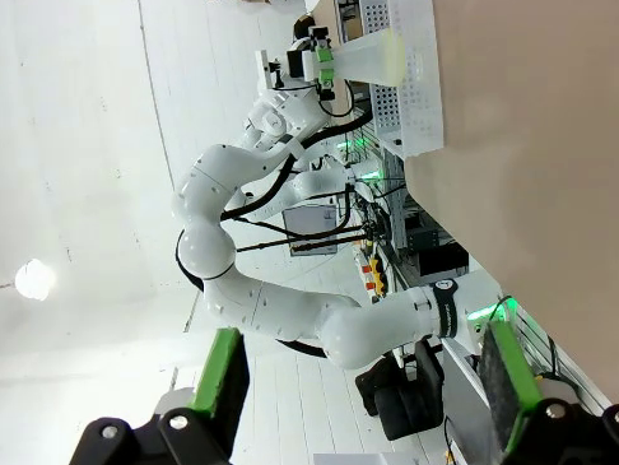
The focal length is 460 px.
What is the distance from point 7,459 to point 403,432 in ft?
9.68

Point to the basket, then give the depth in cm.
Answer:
(412, 70), 68.6 cm

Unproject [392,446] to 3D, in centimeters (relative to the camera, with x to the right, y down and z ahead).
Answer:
(52.0, 139.9, 275.7)

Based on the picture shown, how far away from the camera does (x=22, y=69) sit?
12.222ft

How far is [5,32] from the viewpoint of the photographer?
3.56 meters

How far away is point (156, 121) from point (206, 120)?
49.5cm

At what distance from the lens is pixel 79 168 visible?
4.17m

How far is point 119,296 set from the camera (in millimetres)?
4705

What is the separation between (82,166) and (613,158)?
462.6 centimetres

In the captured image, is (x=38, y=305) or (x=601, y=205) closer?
(x=601, y=205)

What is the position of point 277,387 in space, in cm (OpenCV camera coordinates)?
(-26.7, 121.7, 348.5)

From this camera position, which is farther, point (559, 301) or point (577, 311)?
point (559, 301)

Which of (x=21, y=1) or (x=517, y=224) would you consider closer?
(x=517, y=224)

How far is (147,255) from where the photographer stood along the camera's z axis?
15.084 feet

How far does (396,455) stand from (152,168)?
11.958ft

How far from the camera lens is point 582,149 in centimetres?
36.5

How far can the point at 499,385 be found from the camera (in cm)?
10.9

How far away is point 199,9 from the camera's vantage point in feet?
12.52
